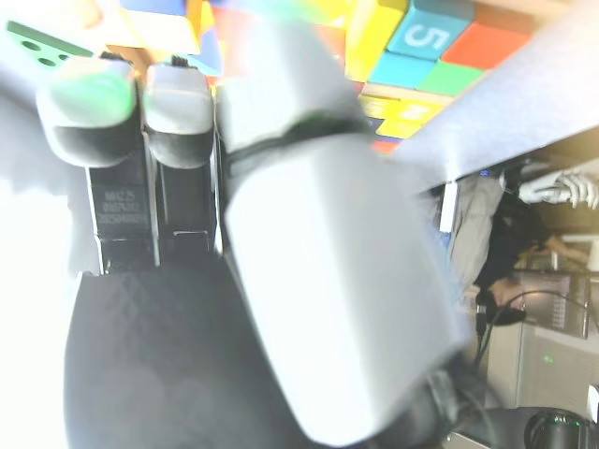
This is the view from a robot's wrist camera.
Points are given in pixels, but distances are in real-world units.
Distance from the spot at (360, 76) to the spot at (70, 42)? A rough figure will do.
24 cm.

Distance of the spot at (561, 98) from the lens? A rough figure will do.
25 cm.

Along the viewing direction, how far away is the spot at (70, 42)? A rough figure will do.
23 cm.

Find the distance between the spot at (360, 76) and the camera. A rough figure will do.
19 cm.

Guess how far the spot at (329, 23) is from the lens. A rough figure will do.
18 cm.

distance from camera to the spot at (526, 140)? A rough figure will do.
35 cm.

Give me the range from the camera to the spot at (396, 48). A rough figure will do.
16 cm.

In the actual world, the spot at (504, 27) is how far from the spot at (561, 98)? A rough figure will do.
18 cm.

